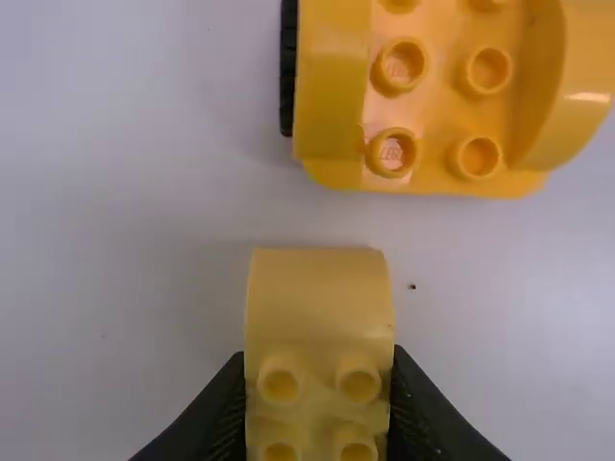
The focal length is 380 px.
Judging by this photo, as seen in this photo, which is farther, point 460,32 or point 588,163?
point 588,163

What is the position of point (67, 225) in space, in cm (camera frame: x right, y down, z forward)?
(-5.9, -0.2, 8.8)

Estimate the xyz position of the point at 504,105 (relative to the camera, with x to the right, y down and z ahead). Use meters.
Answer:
(0.036, -0.024, 0.070)

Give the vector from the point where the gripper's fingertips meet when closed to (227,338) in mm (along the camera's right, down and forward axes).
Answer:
(-23, -8, 2)

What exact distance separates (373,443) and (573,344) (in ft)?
0.227

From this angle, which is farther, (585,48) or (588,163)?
(588,163)

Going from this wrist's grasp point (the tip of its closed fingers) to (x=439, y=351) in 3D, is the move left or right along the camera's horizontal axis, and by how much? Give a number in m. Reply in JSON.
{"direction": "right", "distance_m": 0.033}

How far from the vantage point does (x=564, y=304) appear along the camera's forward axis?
10.4cm

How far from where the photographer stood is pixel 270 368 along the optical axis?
0.072 metres

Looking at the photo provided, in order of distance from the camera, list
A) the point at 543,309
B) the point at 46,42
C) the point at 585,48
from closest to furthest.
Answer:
the point at 585,48, the point at 46,42, the point at 543,309

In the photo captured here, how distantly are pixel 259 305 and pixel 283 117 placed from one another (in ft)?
0.122

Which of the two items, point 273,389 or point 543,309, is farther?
point 543,309

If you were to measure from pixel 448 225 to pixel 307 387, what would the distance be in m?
0.053

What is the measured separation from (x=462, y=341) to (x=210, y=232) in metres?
0.073

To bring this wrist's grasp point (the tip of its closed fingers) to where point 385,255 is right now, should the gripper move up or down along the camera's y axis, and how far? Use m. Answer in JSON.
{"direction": "up", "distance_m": 0.029}

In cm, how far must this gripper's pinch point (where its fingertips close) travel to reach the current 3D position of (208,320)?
3.1

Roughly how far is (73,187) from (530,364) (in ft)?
0.422

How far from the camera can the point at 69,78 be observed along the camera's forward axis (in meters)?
0.083

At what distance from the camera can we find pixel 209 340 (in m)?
0.096

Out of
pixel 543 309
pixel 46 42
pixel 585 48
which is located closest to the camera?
pixel 585 48

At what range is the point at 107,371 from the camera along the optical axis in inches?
3.75

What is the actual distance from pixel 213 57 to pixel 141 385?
0.274ft

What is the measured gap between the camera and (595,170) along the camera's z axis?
0.098 meters

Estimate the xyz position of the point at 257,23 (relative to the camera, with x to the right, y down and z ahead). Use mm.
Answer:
(-13, -48, 85)

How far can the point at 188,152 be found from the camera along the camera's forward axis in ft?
0.289

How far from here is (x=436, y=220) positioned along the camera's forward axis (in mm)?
96

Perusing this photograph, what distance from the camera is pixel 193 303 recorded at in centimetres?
9.4
